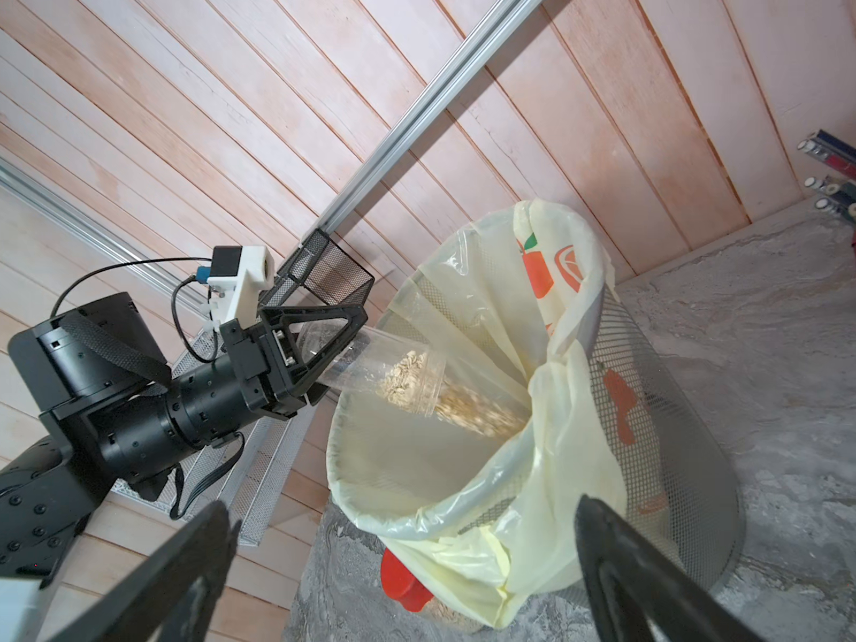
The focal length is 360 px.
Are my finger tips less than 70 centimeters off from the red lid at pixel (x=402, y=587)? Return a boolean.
True

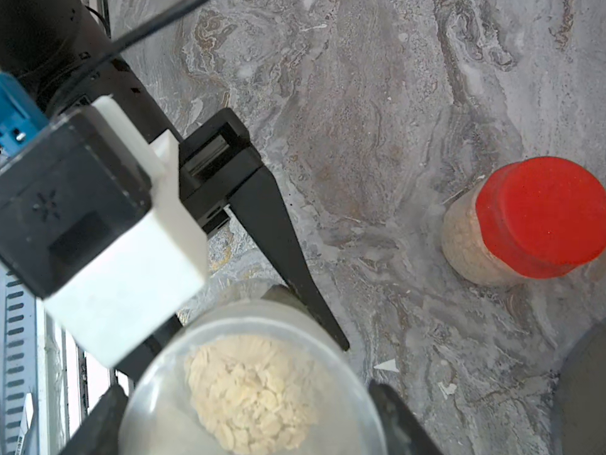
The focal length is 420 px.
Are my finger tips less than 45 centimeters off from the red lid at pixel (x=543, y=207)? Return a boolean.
True

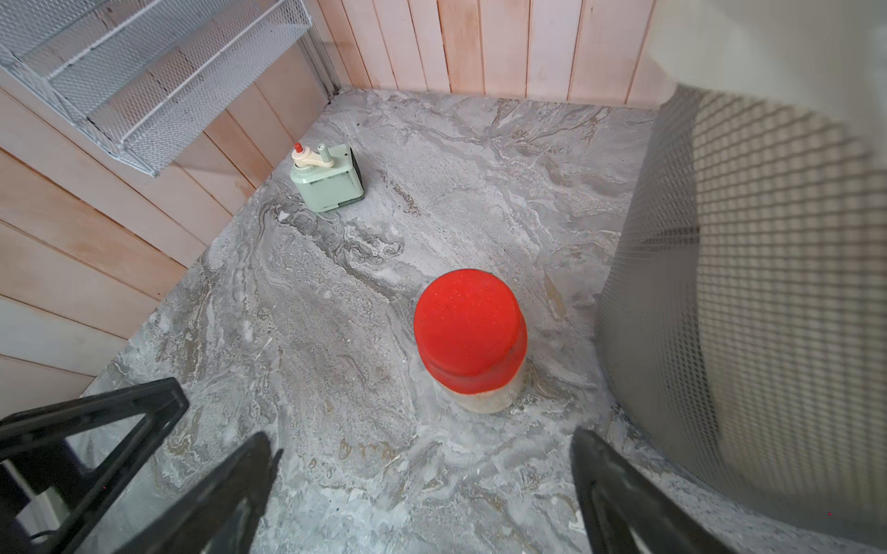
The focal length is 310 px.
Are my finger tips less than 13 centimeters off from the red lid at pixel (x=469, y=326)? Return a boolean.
True

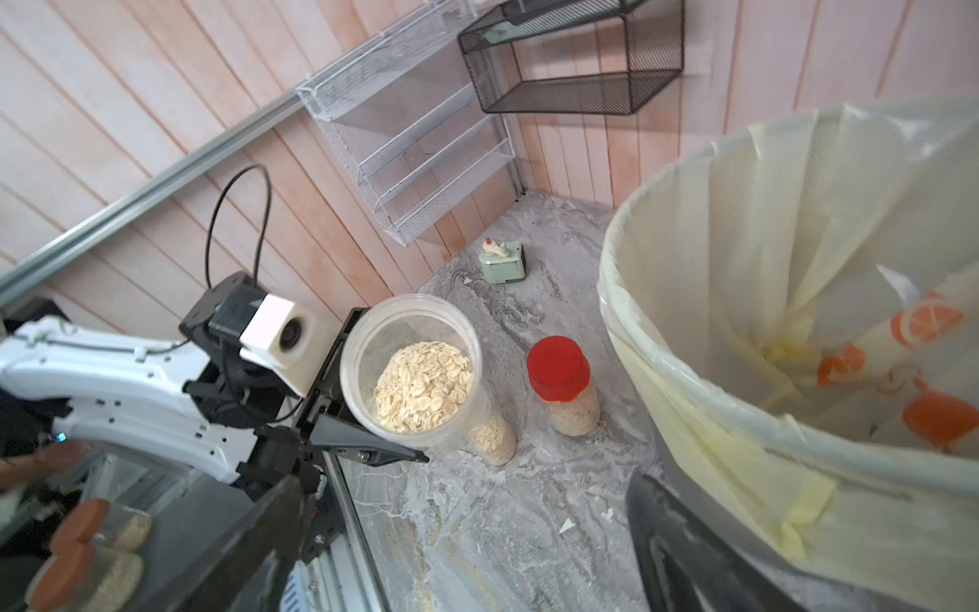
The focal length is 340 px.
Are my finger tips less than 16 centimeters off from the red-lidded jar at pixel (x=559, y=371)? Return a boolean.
False

